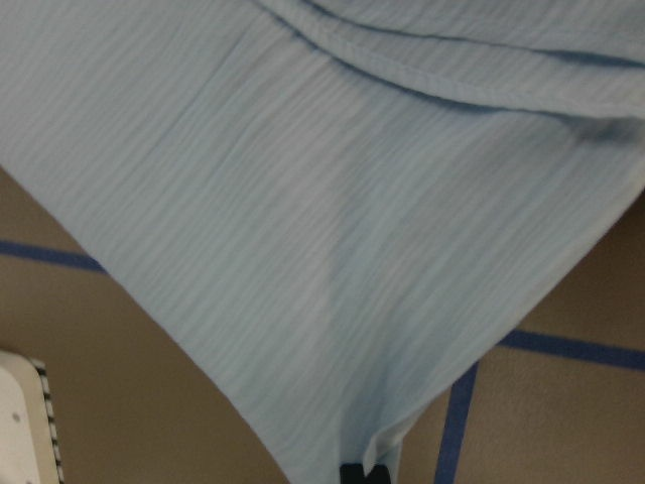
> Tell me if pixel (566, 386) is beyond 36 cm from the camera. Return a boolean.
False
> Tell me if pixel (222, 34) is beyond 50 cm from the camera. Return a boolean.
False
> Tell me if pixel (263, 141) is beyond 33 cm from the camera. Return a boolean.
False
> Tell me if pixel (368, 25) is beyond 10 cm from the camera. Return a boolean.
True
